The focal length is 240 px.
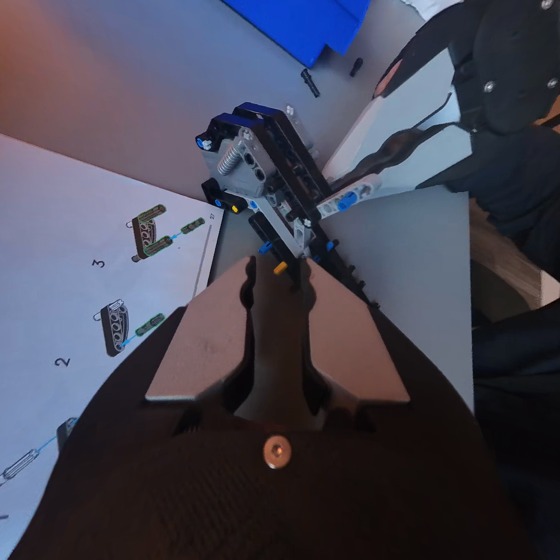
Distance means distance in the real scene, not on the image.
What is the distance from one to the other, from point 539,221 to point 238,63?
0.372 m

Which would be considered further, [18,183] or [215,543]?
[18,183]

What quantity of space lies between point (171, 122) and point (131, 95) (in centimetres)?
2.7

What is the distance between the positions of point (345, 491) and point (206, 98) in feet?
0.752

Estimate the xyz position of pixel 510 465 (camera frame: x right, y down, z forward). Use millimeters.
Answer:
(213, 171, 225)

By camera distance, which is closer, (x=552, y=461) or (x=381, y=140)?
(x=381, y=140)

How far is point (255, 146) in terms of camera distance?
0.111 meters

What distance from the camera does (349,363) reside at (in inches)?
2.86

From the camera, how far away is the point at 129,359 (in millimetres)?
73

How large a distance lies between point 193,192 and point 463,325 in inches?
10.76

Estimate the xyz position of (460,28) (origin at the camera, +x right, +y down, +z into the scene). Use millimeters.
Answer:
(98, -137, 134)

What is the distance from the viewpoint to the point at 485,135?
0.520 feet

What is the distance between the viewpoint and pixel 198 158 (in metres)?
0.166

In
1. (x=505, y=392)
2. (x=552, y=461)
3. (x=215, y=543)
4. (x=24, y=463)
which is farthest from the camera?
(x=505, y=392)

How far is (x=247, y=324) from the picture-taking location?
0.286 feet

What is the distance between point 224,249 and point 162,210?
4.3 centimetres

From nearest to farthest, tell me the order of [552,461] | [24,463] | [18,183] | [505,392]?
[24,463], [18,183], [552,461], [505,392]

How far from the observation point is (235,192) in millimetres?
149

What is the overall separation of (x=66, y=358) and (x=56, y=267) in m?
0.045

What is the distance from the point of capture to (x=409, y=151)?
15.8 cm

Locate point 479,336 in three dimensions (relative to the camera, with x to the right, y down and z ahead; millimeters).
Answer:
(258, 73, 315)

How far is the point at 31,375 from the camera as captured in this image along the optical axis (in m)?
0.108

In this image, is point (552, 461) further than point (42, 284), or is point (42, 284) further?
point (552, 461)
